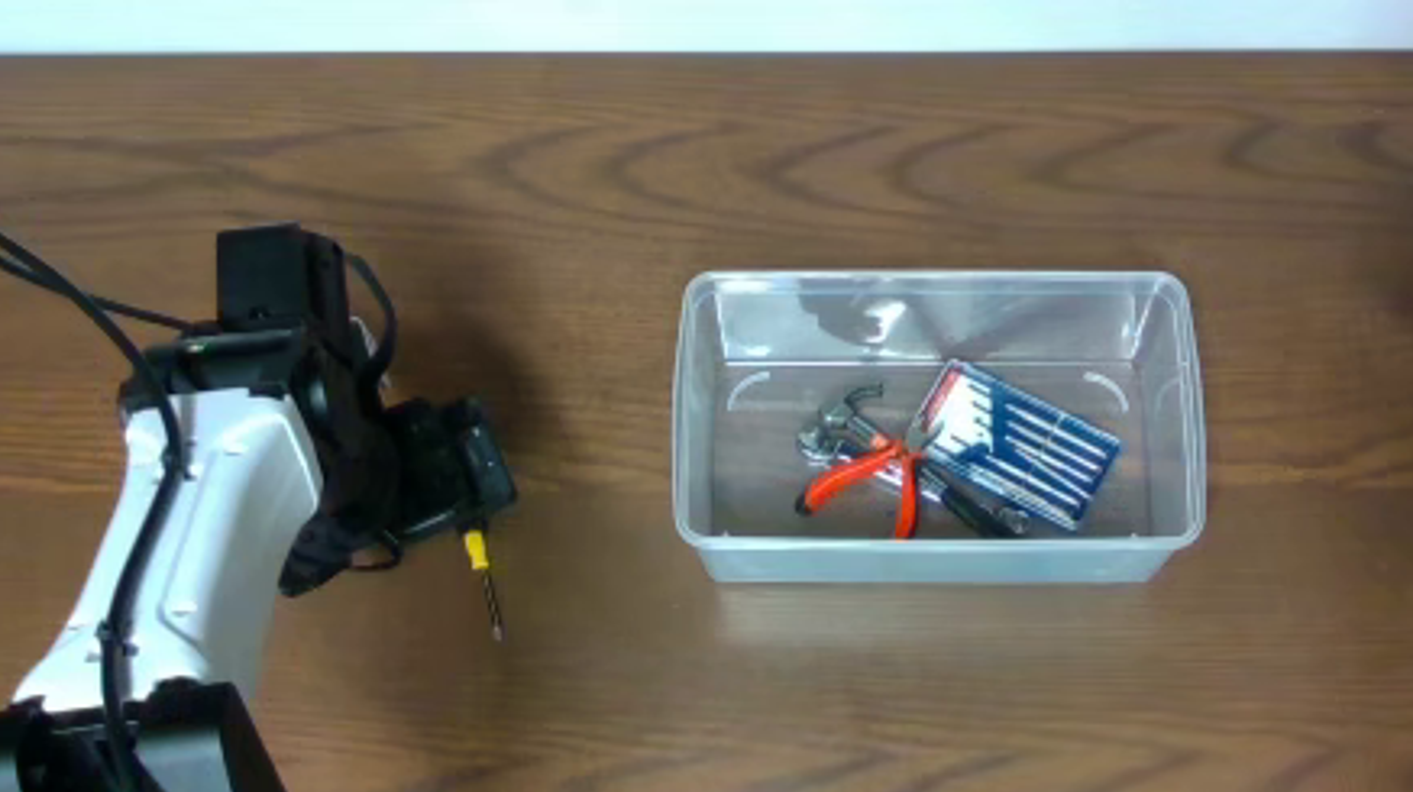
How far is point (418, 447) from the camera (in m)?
0.794
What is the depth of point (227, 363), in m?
0.611
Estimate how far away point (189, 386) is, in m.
0.599
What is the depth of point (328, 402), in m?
0.628
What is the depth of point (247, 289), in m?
0.681
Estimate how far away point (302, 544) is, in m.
0.791
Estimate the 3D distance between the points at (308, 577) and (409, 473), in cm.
9.4
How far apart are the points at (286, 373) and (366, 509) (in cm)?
15.7
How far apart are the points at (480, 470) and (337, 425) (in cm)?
17.5
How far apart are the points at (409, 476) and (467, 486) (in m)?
0.030
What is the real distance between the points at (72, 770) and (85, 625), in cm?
4.9
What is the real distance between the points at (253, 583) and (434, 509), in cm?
24.4
